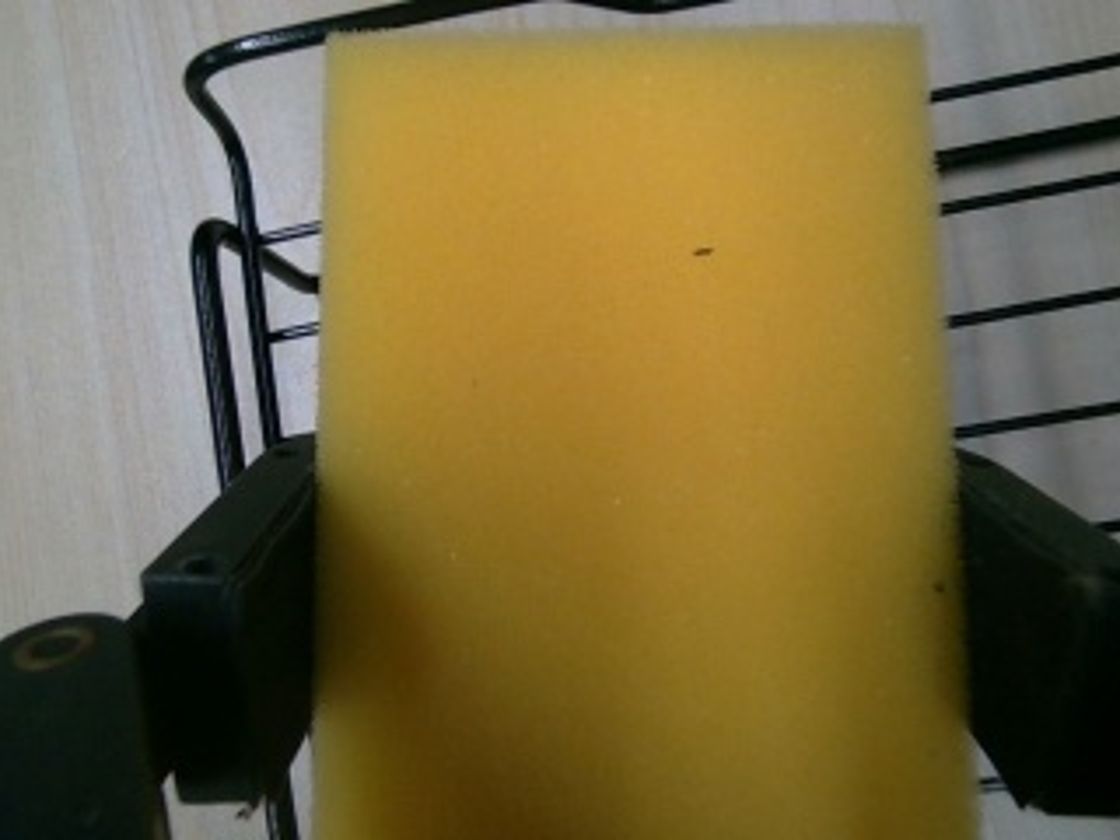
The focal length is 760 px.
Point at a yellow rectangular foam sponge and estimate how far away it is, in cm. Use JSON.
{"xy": [638, 610], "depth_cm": 7.9}
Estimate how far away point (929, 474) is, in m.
0.081
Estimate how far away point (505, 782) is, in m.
0.078
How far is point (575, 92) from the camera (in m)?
0.082
